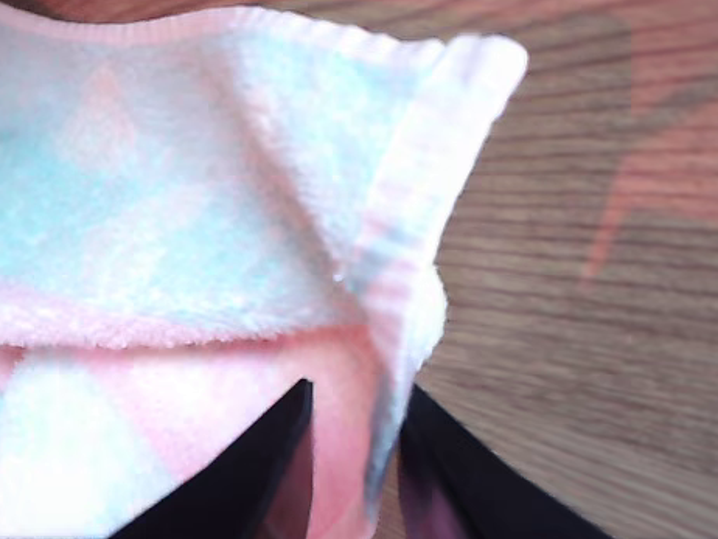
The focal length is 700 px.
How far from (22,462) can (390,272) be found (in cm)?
11.6

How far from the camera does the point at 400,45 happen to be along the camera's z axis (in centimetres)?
13.2

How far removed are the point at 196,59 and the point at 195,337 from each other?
0.064m

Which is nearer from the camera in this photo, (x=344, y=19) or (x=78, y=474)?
(x=344, y=19)

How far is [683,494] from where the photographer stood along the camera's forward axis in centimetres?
11.2

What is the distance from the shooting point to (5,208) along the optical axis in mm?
180

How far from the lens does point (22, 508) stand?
0.177 m

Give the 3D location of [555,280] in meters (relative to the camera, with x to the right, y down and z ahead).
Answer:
(0.034, 0.002, 0.121)

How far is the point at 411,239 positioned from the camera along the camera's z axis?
0.124 meters

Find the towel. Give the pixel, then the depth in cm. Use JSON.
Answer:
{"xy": [115, 190], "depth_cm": 17.0}

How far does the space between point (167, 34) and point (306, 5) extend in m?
0.043

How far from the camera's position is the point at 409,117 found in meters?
0.124

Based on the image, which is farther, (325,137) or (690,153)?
(325,137)

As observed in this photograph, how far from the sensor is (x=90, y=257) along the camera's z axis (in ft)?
0.545

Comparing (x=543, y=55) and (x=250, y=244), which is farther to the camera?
(x=250, y=244)

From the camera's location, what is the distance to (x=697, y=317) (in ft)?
0.354

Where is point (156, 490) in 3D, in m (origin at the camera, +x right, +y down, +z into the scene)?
(-0.047, 0.052, 0.165)
